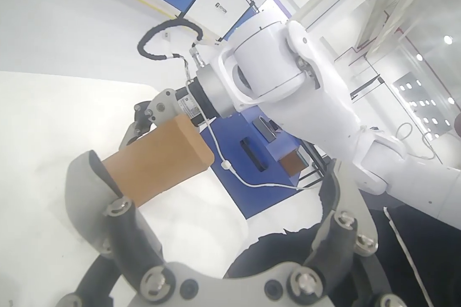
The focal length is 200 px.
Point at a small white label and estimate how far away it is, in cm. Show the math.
Position in the image: (188, 105)
Edge pixels: (183, 97), (195, 116)
Apparent span = √((195 - 183)² + (116 - 97)²) = 22 px
Actual span ≈ 2.9 cm
Depth = focal length · actual span / apparent span = 200 · 2.9 / 22 = 26.4 cm
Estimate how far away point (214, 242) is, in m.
0.50
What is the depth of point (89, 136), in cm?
40.9
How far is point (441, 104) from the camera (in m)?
5.00
